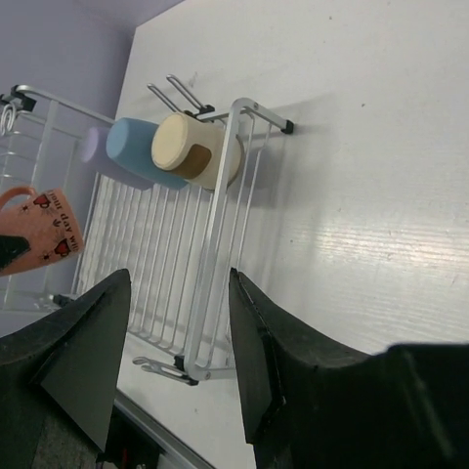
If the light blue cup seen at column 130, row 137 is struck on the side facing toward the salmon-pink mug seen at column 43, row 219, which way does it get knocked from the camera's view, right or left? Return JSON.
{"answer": "right"}

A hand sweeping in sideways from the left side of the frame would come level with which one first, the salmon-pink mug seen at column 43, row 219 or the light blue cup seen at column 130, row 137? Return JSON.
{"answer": "the salmon-pink mug"}

